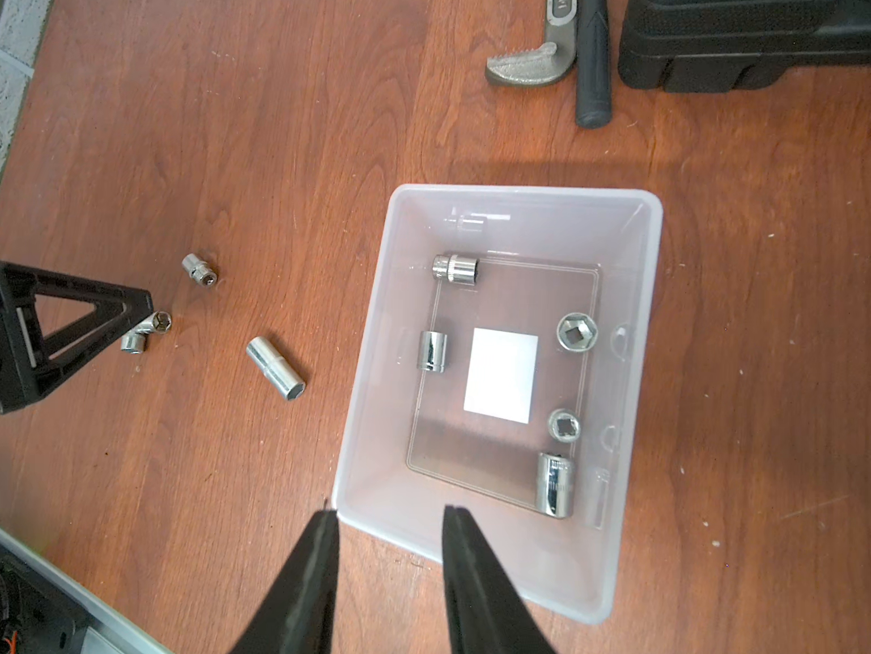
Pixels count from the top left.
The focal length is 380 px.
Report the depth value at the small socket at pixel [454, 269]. Close to 22.1 cm.
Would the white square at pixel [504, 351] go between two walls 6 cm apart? Yes.
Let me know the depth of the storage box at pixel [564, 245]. Close to 19.3 cm.
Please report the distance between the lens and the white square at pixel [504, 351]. 21.8 cm or so.
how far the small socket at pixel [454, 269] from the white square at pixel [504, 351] About 5.2 cm.
